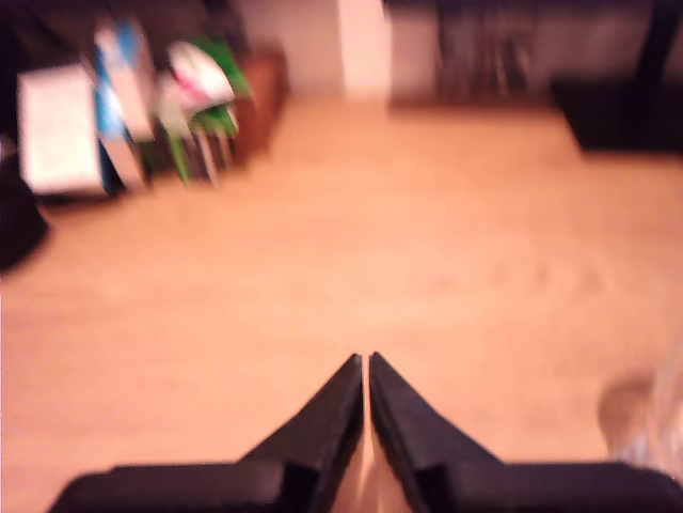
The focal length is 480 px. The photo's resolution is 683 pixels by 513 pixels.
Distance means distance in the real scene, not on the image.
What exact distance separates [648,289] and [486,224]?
111 millimetres

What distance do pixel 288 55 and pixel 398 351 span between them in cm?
38.9

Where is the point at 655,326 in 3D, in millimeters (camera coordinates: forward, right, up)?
(277, 173, -34)

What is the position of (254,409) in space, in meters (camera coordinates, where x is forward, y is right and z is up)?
(0.242, -0.050, -0.072)

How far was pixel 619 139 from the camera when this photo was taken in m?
0.441

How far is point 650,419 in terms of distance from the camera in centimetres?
23.2

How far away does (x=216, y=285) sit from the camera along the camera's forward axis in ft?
1.029

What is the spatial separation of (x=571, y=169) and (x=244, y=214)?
0.904 feet

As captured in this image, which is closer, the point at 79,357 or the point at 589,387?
the point at 589,387

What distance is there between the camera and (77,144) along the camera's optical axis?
368mm

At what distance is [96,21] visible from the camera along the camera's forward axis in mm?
444

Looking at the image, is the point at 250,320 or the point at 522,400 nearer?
the point at 522,400

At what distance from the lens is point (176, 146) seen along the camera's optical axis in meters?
0.382

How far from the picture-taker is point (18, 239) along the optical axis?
0.330 metres

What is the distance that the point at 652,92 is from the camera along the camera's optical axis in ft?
1.669

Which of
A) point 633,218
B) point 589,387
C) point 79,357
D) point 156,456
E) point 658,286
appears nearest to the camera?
point 156,456

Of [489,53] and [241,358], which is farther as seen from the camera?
[489,53]

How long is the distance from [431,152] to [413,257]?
0.505 feet

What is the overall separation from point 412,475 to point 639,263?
0.996ft

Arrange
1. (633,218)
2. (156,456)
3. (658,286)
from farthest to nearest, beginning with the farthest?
(633,218) → (658,286) → (156,456)

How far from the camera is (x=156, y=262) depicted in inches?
13.15

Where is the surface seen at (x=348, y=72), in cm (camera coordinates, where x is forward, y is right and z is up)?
(53.9, -0.6, 21.6)

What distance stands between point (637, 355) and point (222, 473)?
0.267 meters
